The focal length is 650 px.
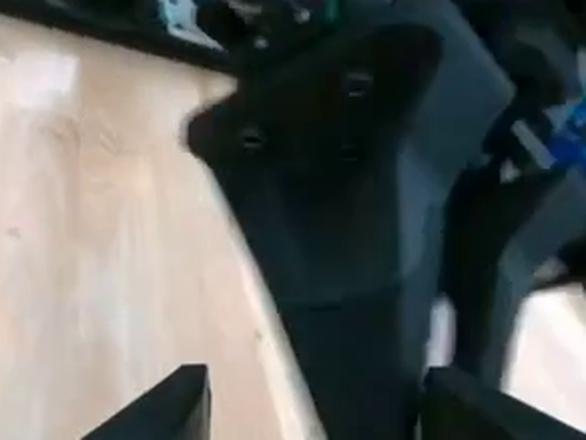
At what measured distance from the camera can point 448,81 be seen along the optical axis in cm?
10.9

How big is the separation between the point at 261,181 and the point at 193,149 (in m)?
0.016

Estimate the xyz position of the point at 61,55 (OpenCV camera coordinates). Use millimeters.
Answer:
(-169, -119, 471)

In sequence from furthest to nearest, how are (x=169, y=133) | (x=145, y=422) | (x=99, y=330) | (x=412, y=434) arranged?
(x=169, y=133)
(x=99, y=330)
(x=412, y=434)
(x=145, y=422)

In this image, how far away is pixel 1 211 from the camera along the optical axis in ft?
1.058

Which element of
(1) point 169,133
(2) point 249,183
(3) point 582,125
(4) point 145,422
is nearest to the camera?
(4) point 145,422

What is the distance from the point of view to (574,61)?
14.9cm

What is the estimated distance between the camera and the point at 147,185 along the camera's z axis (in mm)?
392

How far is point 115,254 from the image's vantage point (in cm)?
33.3

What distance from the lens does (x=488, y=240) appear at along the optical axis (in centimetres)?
13.3

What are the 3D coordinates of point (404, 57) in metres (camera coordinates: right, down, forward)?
(0.018, -0.026, 0.109)

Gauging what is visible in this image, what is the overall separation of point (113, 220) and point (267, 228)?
0.818 feet

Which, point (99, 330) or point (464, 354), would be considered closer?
point (464, 354)

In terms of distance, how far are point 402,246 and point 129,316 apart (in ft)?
0.733

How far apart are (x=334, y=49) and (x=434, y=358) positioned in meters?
0.056

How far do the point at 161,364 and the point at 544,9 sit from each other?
215mm

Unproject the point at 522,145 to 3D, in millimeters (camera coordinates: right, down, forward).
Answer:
(51, -16, 149)

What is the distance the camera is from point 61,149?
0.385 m

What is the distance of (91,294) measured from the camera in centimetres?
30.5

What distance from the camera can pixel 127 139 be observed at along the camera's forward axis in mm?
421

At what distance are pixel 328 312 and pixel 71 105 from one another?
0.360 m

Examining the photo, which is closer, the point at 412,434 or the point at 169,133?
the point at 412,434

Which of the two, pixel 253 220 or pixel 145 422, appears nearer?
pixel 145 422
